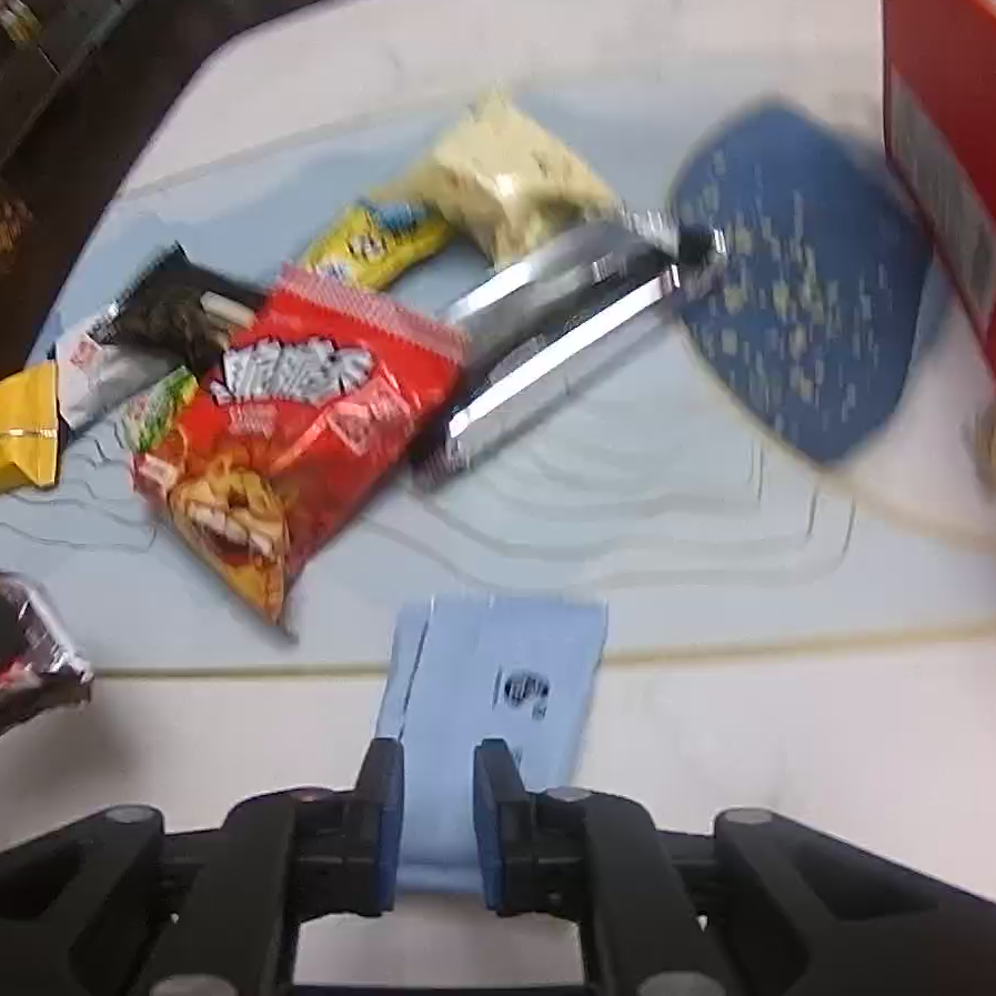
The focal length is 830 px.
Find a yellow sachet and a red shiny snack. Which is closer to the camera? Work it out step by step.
Yellow sachet: pixel (11, 422), depth: about 32.3 cm
Red shiny snack: pixel (320, 398), depth: about 24.4 cm
Comparison: 24.4 < 32.3
Closer to the camera: red shiny snack
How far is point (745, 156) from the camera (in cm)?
29.0
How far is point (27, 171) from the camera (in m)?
2.208
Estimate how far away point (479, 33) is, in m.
0.393
